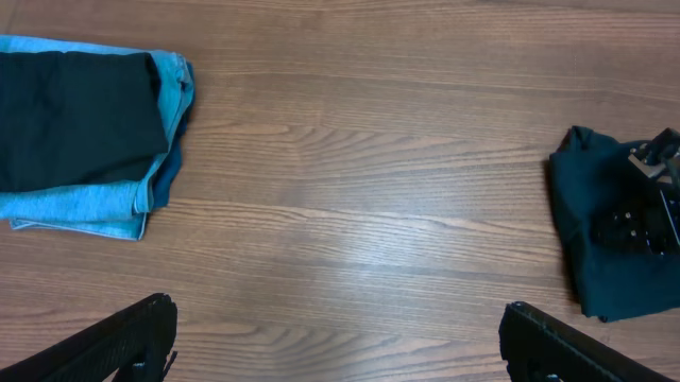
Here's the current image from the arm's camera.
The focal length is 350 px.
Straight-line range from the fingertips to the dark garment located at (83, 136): 436 millimetres.
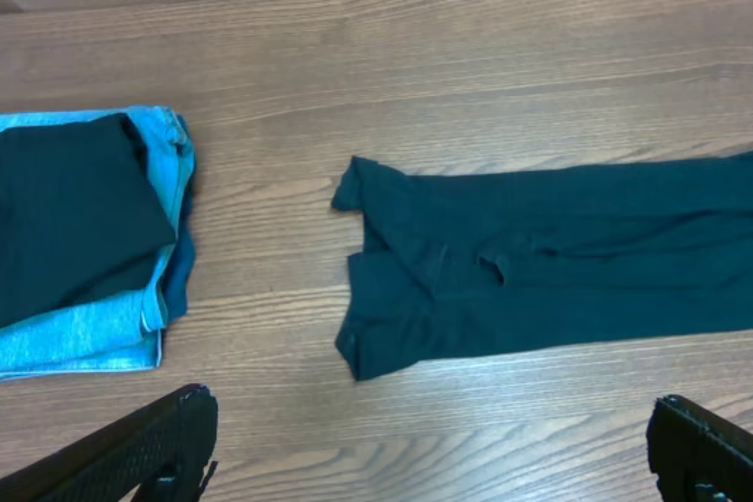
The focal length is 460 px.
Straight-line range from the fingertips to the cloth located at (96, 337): 436 millimetres.
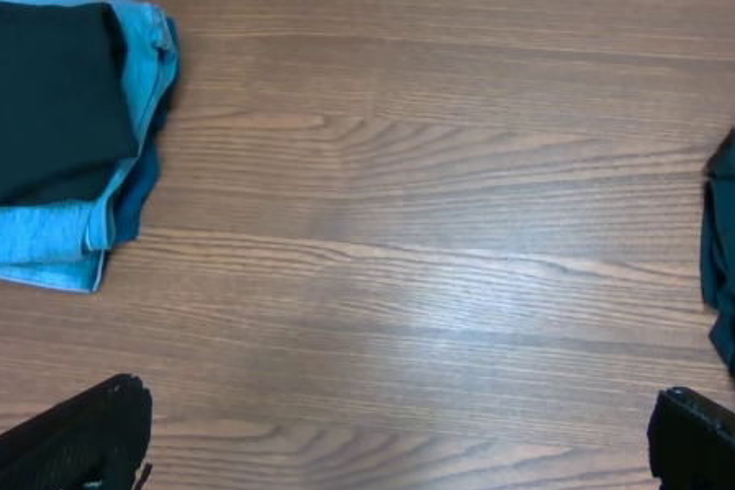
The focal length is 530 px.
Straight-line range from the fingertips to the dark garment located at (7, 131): 436 millimetres.
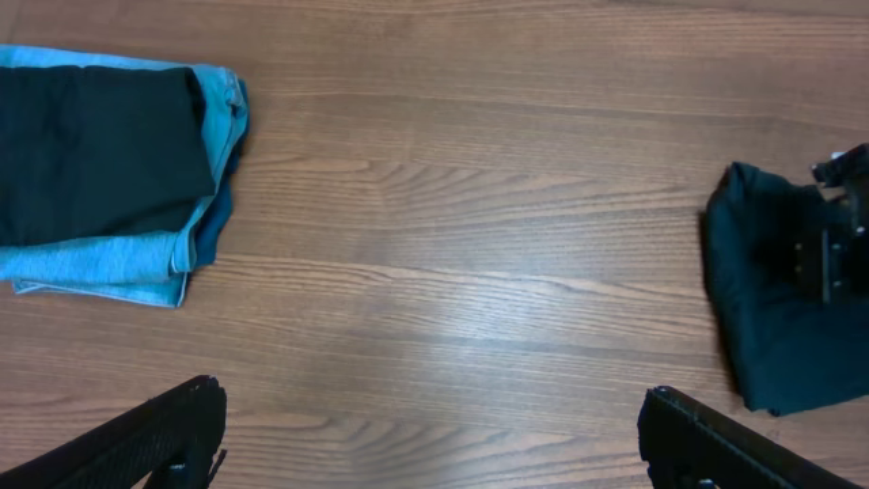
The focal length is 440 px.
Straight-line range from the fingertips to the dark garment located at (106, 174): 436 millimetres.
